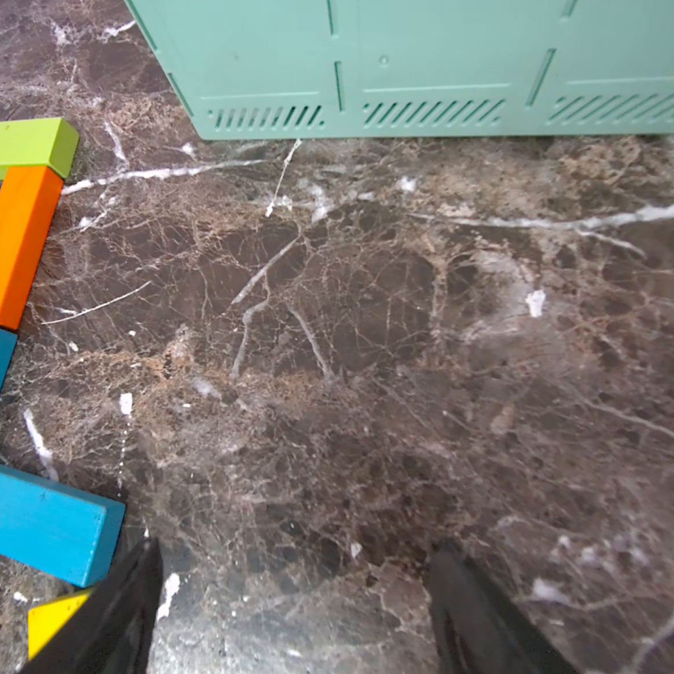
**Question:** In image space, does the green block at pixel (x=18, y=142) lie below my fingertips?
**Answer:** No.

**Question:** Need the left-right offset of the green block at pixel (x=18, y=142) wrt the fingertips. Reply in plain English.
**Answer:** About 0.166 m left.

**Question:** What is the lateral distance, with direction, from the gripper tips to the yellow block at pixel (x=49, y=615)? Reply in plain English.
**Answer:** It's 0.099 m left.

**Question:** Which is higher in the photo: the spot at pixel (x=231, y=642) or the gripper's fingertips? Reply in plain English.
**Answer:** In the photo, the gripper's fingertips appear higher than the spot at pixel (x=231, y=642).

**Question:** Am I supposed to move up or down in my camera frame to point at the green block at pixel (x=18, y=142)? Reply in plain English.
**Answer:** Looks like up.

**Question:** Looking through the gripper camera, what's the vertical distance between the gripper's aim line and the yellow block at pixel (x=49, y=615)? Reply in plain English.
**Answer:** 0.074 m down in the wrist view.

